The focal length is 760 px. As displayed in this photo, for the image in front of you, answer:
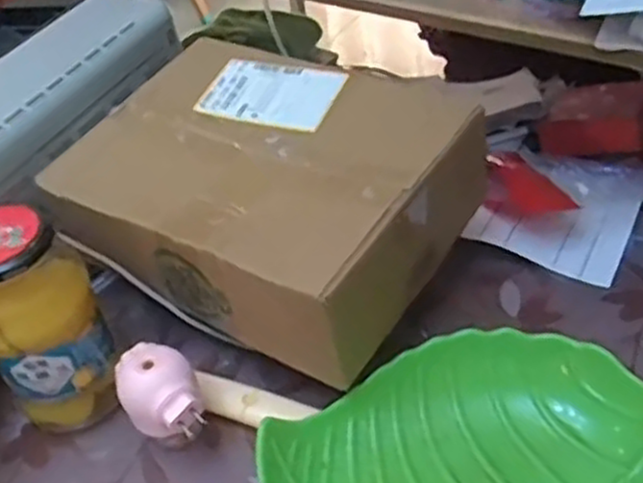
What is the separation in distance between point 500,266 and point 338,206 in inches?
8.73

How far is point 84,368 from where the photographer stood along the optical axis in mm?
620

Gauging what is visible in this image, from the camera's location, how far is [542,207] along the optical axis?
72.4 cm

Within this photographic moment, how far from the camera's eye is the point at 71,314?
0.595 metres

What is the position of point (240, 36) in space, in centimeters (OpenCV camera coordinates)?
(-11.6, -29.6, 110.5)

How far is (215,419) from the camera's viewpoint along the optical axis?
63.2cm

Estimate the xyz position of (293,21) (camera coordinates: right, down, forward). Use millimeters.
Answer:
(-42, -330, 1146)

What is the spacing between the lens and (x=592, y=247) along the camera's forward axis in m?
0.720

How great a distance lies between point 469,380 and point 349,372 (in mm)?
103

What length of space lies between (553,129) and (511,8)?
253 millimetres

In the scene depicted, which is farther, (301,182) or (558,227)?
(558,227)

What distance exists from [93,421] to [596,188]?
20.47 inches

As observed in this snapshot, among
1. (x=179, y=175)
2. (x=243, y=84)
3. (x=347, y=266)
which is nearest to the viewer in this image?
(x=347, y=266)

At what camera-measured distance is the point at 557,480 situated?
1.812ft

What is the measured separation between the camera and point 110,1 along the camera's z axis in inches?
30.57

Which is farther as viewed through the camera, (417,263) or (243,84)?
(243,84)

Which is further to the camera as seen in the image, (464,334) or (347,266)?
(464,334)

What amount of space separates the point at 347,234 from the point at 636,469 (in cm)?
26.1

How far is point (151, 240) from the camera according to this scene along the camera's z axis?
0.598 meters

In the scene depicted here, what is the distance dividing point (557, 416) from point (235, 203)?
29.6 centimetres

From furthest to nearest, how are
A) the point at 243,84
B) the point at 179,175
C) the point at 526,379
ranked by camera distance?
1. the point at 243,84
2. the point at 179,175
3. the point at 526,379

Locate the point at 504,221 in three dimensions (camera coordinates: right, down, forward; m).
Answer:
(0.182, -0.020, 0.751)

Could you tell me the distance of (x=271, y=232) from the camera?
57.0 centimetres
